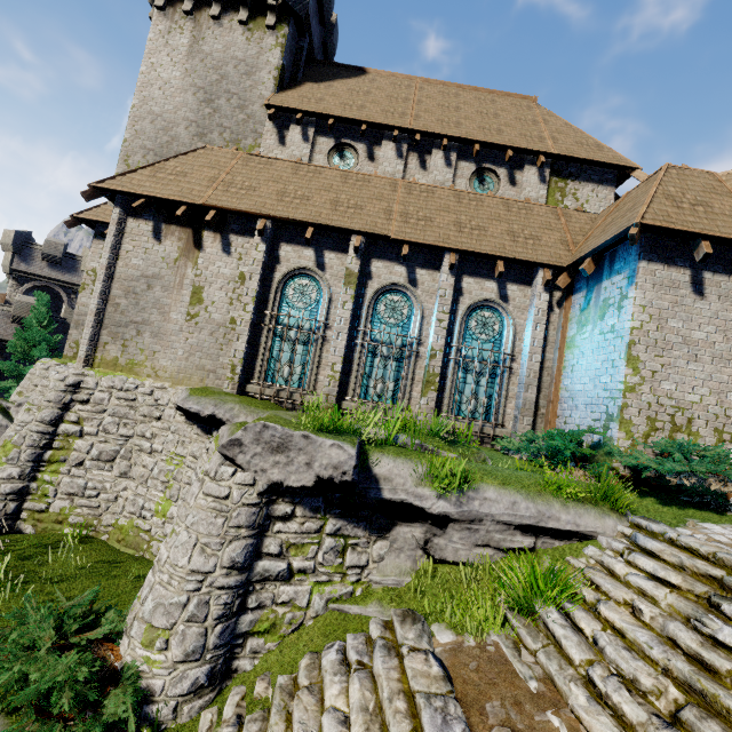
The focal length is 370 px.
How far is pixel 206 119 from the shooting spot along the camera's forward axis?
15414mm

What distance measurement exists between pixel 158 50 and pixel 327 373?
16.3 metres

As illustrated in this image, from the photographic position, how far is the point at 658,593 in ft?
16.3

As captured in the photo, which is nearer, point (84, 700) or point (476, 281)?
point (84, 700)

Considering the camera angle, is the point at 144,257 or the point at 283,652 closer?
the point at 283,652

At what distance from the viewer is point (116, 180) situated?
1176cm

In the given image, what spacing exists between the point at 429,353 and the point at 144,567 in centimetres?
926

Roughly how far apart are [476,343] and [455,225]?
13.2ft

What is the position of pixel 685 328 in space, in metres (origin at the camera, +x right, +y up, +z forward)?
(7.67, 0.89, 8.78)

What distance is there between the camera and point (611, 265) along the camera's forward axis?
990 centimetres

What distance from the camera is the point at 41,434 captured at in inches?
406

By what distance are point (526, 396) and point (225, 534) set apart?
9.10 m

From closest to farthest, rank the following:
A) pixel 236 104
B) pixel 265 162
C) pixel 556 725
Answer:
pixel 556 725
pixel 265 162
pixel 236 104

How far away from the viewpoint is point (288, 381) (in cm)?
1165

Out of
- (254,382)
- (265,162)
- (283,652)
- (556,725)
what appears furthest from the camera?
(265,162)

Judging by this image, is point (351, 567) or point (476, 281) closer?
point (351, 567)

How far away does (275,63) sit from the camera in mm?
15648

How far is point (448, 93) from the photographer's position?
59.3ft

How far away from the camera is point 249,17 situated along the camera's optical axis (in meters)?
15.8

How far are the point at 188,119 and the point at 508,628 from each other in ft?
65.2

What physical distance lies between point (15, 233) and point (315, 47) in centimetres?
2957

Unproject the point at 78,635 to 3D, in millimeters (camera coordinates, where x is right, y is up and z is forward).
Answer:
(-4188, -3921, 5328)

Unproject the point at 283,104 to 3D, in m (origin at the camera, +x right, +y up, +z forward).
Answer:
(-3.41, 10.74, 15.05)
